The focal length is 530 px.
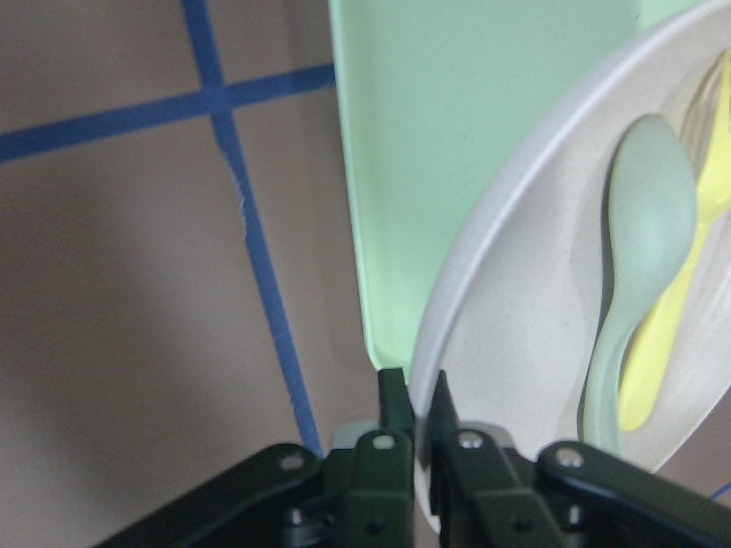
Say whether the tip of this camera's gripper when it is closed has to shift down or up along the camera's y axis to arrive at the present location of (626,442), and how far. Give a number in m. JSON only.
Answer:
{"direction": "down", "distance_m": 0.038}

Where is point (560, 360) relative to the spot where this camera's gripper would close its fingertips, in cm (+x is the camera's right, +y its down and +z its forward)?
(5.8, -0.6, 4.0)

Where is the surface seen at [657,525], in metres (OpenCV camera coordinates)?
(0.046, 0.041, 0.086)

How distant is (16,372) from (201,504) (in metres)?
0.187

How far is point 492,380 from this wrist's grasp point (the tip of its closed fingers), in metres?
0.036

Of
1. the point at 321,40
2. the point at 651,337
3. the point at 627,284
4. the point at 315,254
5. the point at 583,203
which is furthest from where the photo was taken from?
the point at 315,254

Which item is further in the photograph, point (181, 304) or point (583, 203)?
point (181, 304)

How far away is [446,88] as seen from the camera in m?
0.277

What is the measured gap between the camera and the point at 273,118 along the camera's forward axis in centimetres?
24.4

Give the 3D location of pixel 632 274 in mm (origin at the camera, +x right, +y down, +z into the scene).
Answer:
(90, 1, 187)

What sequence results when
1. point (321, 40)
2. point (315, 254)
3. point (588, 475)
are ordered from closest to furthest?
1. point (588, 475)
2. point (321, 40)
3. point (315, 254)

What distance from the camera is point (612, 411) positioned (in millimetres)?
221

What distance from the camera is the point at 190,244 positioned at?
0.807 feet

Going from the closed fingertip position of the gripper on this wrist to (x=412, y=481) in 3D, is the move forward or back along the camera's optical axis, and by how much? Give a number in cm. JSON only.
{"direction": "back", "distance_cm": 5.8}

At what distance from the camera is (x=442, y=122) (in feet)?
0.926

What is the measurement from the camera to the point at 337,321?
0.293m

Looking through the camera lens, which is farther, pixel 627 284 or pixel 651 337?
pixel 651 337

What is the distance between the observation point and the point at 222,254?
0.833 feet

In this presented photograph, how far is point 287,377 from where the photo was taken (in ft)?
0.951

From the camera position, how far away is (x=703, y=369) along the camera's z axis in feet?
0.794

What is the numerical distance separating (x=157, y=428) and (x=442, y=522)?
0.196 m

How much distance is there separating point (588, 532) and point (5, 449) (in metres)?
0.250

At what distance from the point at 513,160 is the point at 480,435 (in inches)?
2.55

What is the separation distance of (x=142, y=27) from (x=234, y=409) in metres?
0.185

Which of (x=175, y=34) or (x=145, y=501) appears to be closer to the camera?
(x=175, y=34)

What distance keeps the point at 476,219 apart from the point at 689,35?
3.12 inches

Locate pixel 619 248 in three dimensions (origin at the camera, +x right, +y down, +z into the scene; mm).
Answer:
(84, -8, 182)
